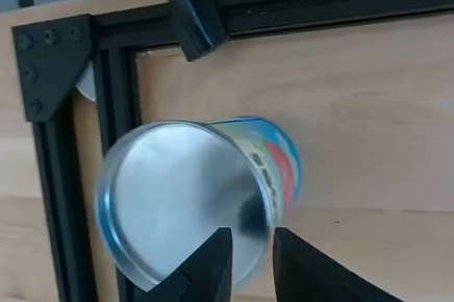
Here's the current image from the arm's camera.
Input: In a depth map where nearer surfaces are rendered brighter, which of the black frame rail @ (192, 23) or the silver-topped can @ (197, 176) would appear darker?
Output: the black frame rail
Input: Does the silver-topped can @ (197, 176) miss out on being the more distant of it and the black frame rail @ (192, 23) from the lens?
Output: yes
